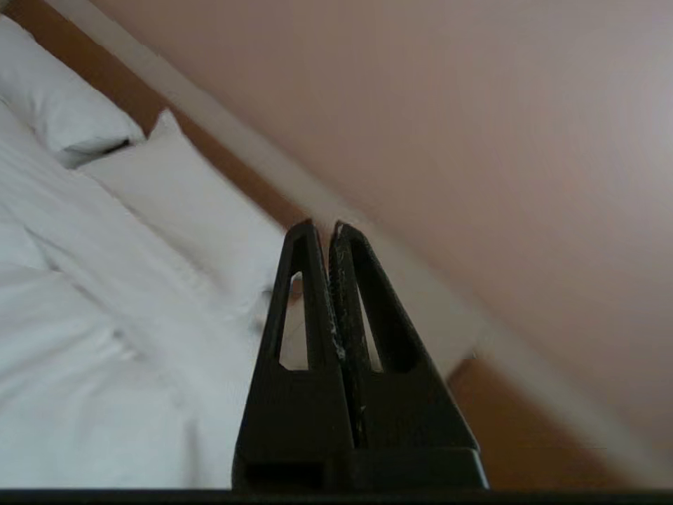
the point at (210,217) observed depth: 4.7 feet
the point at (521,348) distance to camera: 5.4 feet
measured distance the point at (84,234) to the point at (521,348): 4.7 feet
est. distance the point at (617,88) to the point at (630,445): 4.0 feet
more distant of the point at (617,88) / the point at (58,231): the point at (617,88)
depth to the point at (643,185): 5.3 feet
far object the point at (84,234) vs the point at (630,445): the point at (630,445)
